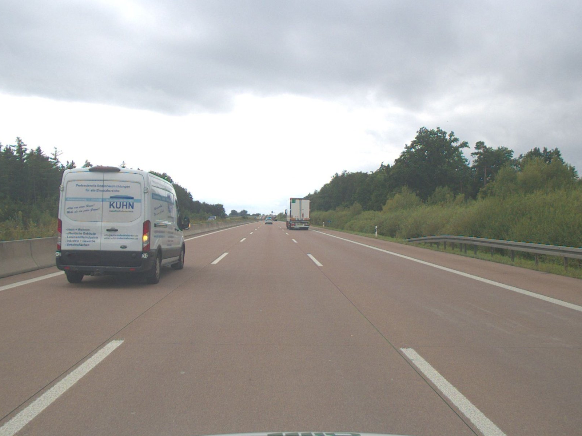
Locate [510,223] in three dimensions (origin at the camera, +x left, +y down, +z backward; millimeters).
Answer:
(-11024, 252, -29651)

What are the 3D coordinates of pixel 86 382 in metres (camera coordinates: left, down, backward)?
(1.90, 1.46, -5.44)

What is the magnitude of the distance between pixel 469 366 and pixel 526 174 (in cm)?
3256

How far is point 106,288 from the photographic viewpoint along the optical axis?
36.0 feet

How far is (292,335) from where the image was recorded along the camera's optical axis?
7.77 meters

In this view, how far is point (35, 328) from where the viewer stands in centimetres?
800

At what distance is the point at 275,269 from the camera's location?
685 inches

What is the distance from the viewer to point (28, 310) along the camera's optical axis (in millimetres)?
9499

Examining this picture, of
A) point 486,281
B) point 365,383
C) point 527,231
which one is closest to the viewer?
point 365,383

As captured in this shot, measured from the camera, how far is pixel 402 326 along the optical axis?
8.60 m

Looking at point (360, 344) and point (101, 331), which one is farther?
point (101, 331)

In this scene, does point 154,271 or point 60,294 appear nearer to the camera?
point 60,294

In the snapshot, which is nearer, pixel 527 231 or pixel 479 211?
pixel 527 231

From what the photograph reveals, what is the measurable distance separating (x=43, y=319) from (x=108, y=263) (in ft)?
5.26

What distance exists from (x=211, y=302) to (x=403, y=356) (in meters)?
4.80

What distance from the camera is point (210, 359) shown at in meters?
6.41

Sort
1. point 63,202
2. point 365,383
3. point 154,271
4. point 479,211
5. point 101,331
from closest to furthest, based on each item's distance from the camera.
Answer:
1. point 365,383
2. point 101,331
3. point 63,202
4. point 154,271
5. point 479,211

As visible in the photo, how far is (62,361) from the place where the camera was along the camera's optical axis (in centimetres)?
619

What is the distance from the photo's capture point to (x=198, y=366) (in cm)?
609

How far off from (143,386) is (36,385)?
948 millimetres

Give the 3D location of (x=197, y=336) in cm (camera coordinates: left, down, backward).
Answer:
(121, 146, -758)

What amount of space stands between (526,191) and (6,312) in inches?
1312

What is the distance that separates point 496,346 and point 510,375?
4.68 ft
